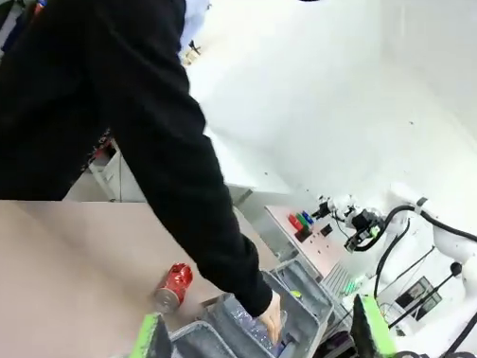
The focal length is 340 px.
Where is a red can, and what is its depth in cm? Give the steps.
Location: (171, 291)
Edges: (162, 282), (184, 293)
Size in pixels = sqrt((184 - 162)^2 + (293 - 282)^2) = 25 px
True size: about 4.6 cm
Distance from the camera = focal length * true size / size in pixels = 340 * 4.6 / 25 = 62.6 cm
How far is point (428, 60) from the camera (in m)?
2.645
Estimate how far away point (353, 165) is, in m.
3.451
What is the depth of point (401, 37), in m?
2.704
